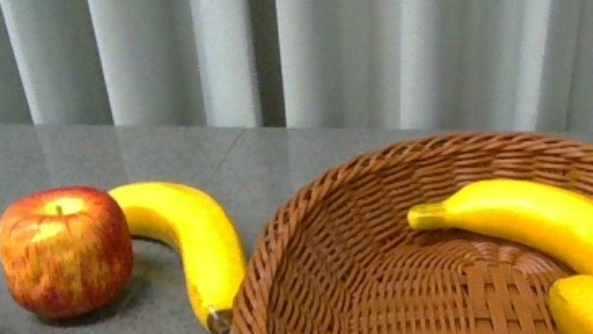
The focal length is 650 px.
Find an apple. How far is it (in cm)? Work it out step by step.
Pixel: (62, 238)
Endpoints: (50, 189), (81, 314)
Size in pixels = √((81 − 50)² + (314 − 189)²) = 129 px
True size ≈ 7.1 cm
Distance = focal length × true size / size in pixels = 650 × 7.1 / 129 = 35.8 cm
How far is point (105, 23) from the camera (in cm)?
60.1
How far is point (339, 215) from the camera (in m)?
0.378
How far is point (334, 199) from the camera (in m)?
0.374
